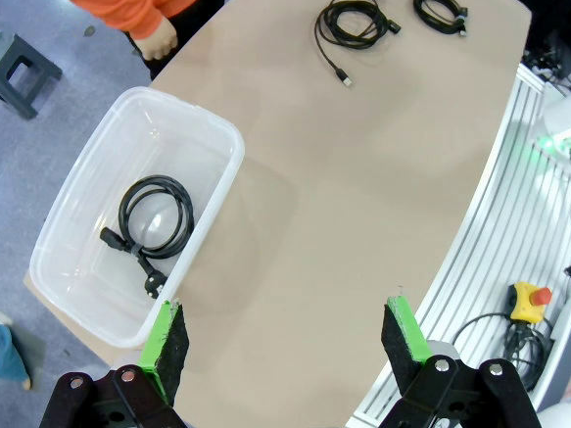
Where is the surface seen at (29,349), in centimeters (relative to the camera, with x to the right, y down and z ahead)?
(-123.3, 65.0, 131.3)

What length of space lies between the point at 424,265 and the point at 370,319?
0.405 ft

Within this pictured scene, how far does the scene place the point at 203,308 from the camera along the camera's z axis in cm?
52.0

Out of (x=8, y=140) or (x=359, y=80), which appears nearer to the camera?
(x=359, y=80)

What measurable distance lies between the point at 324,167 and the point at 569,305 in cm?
67.0

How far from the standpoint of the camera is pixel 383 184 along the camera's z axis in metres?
0.566

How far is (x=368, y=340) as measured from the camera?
1.693ft

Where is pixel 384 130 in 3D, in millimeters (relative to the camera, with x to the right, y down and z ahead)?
(170, -143, 587)

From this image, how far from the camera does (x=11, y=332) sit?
132.2cm

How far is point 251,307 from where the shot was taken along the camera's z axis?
0.522 metres

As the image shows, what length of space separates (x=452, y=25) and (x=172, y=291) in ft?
2.413

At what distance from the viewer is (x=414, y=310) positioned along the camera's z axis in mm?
528

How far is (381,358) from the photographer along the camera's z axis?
0.509m

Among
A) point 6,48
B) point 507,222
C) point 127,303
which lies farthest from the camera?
point 6,48

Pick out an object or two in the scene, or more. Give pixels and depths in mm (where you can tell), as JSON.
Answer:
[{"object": "clear plastic bin", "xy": [222, 185]}, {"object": "emergency stop button", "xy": [528, 301], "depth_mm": 614}]

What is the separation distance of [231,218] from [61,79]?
1726 millimetres

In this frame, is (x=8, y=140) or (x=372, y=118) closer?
(x=372, y=118)

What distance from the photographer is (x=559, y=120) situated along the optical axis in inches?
27.87
